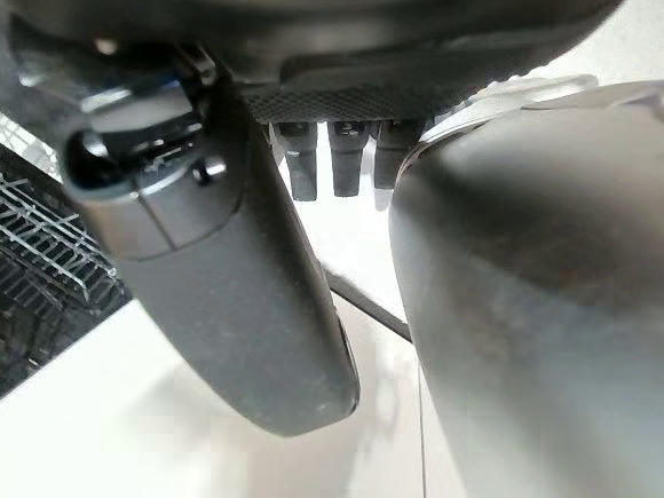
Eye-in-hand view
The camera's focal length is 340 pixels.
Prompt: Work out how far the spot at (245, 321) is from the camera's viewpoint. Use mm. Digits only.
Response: 60

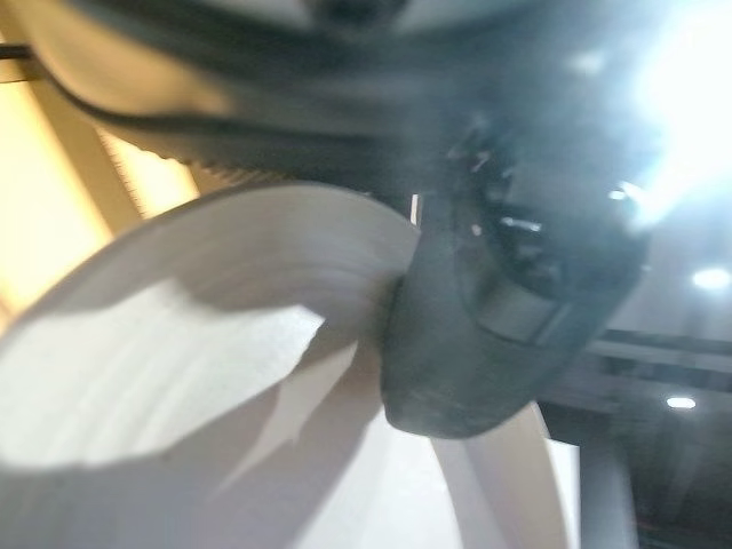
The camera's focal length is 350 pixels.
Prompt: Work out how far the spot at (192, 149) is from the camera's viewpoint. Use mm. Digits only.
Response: 62

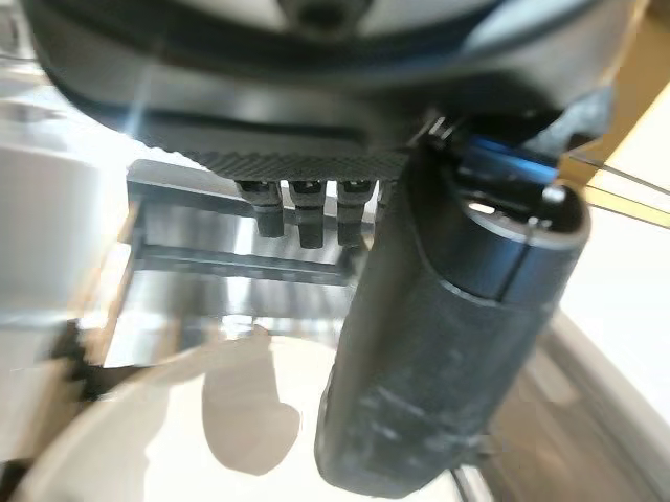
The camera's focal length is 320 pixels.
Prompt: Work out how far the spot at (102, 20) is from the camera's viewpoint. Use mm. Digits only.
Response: 41

